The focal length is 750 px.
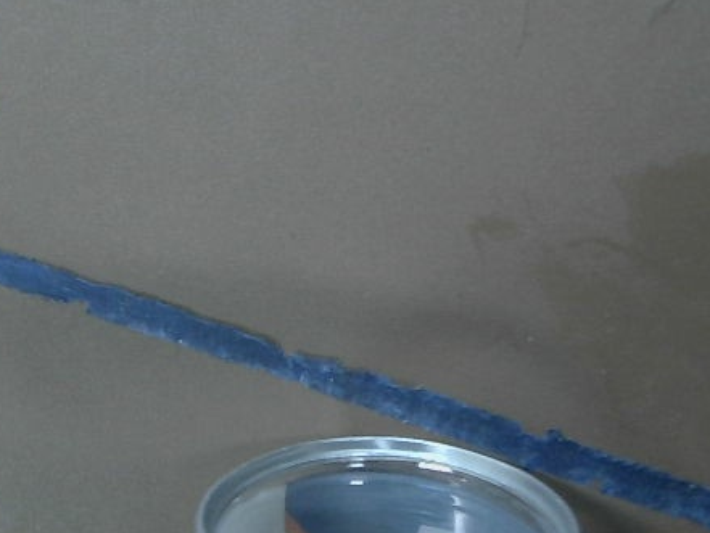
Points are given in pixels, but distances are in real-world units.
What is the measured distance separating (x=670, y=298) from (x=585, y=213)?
28 mm

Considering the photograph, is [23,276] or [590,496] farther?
[23,276]

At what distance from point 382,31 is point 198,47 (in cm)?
4.6

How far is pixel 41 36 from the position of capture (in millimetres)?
192

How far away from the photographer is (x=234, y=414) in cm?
19.8

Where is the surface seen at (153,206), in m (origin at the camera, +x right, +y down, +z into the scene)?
(-0.052, -0.015, 0.193)

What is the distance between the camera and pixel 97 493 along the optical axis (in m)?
0.210

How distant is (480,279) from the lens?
0.180 m

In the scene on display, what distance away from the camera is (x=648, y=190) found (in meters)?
0.170

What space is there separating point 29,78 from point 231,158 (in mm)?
58

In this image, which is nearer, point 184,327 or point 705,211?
point 705,211

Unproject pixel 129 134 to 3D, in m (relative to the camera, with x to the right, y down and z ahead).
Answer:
(-0.057, -0.034, 0.192)

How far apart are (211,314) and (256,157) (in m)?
0.043

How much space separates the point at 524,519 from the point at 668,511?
36mm

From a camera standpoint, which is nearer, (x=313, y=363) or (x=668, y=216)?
(x=668, y=216)

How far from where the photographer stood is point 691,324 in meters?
0.172

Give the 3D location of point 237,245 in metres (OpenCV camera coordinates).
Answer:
(-0.030, -0.005, 0.191)

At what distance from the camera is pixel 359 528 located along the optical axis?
0.190m

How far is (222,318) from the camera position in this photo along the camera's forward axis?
0.638 ft

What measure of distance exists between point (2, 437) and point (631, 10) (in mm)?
198

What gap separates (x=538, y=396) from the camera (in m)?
0.182
